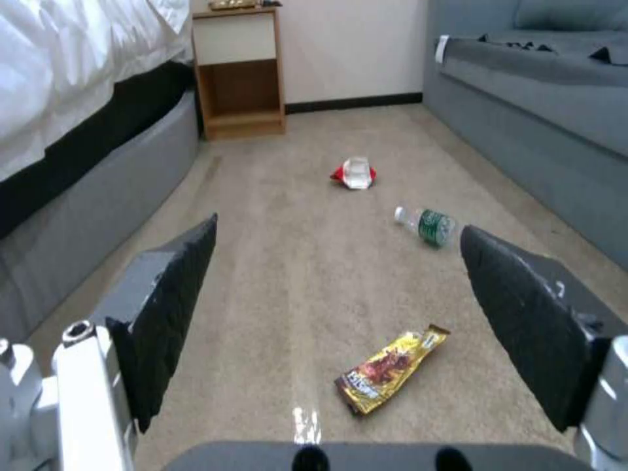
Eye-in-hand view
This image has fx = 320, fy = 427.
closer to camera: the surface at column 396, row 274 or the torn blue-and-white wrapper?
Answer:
This photo doesn't show any torn blue-and-white wrapper.
How far is the surface at column 37, row 114 located from the crumpled red-white wrapper @ column 354, row 173? Roughly is fine.
Answer:
I'd say 837 millimeters.
So how far away from us is the surface at column 270, row 423 in this picture? Roughly is fine.
Answer:
About 513 millimeters.
Tell me the distance from the viewpoint to the green label. Roughly is fine.
Answer:
Somewhere near 812 millimeters.
Which has more distance from the camera: the gold-brown snack wrapper or the surface at column 62, row 180?
Answer:
The surface at column 62, row 180 is deeper.
